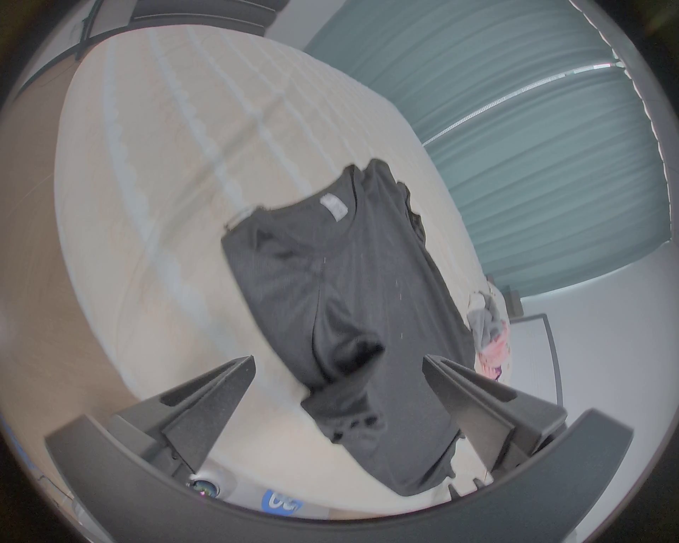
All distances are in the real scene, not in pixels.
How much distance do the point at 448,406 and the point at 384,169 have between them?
1.084 ft

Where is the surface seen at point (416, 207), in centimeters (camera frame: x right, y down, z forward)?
(18.8, -15.8, 41.8)

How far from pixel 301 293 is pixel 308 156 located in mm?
176

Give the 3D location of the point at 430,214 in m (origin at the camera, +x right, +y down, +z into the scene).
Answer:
(0.268, -0.168, 0.494)

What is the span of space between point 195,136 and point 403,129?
943mm

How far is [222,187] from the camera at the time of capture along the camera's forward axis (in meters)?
0.13

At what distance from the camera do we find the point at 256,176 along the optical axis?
154mm

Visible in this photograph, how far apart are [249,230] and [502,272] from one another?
6.767 ft

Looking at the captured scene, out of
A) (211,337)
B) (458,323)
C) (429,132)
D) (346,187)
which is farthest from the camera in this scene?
(429,132)

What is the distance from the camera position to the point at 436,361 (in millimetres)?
80

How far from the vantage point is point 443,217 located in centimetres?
61.4

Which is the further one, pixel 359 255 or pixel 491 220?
pixel 491 220

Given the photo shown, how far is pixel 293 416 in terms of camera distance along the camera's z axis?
11.8cm

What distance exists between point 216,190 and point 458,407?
20.7 cm

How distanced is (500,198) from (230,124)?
1745 millimetres

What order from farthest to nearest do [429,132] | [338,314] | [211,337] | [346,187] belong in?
[429,132] → [346,187] → [338,314] → [211,337]

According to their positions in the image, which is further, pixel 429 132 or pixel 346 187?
pixel 429 132

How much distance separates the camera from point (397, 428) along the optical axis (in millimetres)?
180

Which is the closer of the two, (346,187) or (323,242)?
(323,242)

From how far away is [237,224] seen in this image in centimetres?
13.2

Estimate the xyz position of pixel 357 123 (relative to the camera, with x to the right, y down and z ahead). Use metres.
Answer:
(0.040, -0.342, 0.353)

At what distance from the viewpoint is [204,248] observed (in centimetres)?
11.2

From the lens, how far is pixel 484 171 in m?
1.07
